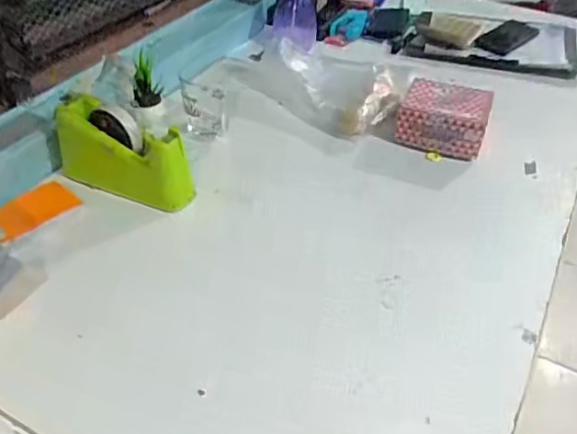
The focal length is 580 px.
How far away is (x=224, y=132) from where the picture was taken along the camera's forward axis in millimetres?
893

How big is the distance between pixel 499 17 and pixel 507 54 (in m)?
0.170

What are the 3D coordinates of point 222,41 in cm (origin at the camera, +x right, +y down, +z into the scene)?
(-12.0, -32.1, 106.0)

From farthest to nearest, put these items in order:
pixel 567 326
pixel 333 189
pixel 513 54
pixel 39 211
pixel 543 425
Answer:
pixel 567 326 → pixel 543 425 → pixel 513 54 → pixel 333 189 → pixel 39 211

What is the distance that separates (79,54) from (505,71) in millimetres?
768

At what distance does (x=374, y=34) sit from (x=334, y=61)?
208mm

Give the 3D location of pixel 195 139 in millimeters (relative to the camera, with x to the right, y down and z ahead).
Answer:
(-148, -123, 919)

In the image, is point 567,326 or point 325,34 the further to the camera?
point 567,326

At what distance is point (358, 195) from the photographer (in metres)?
0.883

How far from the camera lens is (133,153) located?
0.755 meters

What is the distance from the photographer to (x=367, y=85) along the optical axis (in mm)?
975

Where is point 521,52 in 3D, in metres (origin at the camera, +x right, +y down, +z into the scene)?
(0.458, -0.323, 1.137)

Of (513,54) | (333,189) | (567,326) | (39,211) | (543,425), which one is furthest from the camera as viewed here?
(567,326)

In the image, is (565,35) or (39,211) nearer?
(39,211)

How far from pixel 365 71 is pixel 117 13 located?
43.9 centimetres

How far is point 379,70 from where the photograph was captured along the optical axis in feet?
3.249

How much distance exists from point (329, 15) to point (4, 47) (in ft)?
2.186

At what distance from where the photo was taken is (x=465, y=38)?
3.883 ft

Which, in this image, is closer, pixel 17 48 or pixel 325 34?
pixel 17 48

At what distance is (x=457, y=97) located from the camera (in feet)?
3.001

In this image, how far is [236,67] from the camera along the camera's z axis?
3.438 feet

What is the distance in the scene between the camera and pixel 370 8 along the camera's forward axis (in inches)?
48.21

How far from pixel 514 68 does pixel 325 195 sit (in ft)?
1.674
